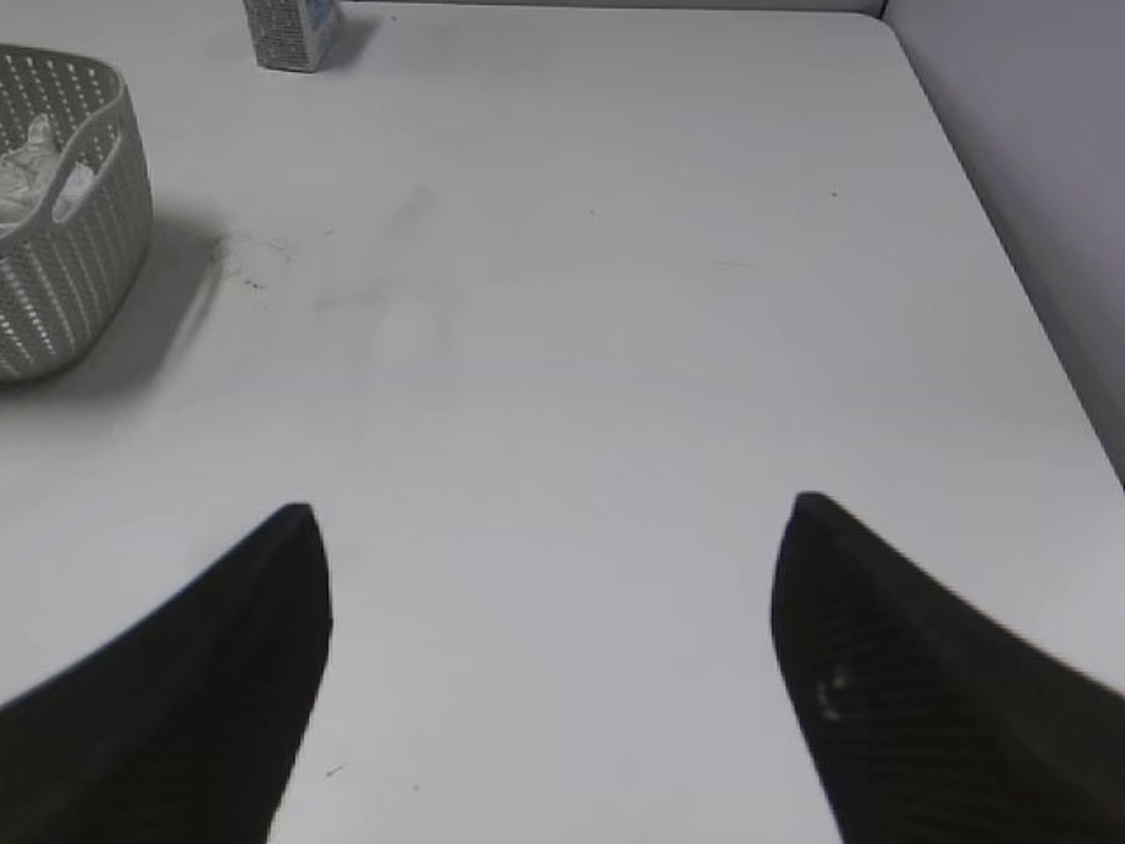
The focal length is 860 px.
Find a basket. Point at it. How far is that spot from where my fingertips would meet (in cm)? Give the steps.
Where the fingertips would meet: at (558, 571), depth ≈ 12.1 cm
Basket: at (67, 271), depth ≈ 37.8 cm
Forward = object depth − fingertip depth = 37.8 − 12.1 = 25.7 cm
Right of the fingertips ≈ -21.5 cm
Down from the fingertips ≈ -7.7 cm
Total distance = √(forward² + right² + down²) = √(25.7² + (-21.5)² + (-7.7)²) = 34.4 cm
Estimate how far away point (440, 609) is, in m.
0.333
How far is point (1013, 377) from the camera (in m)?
0.410
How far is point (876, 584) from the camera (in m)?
0.093
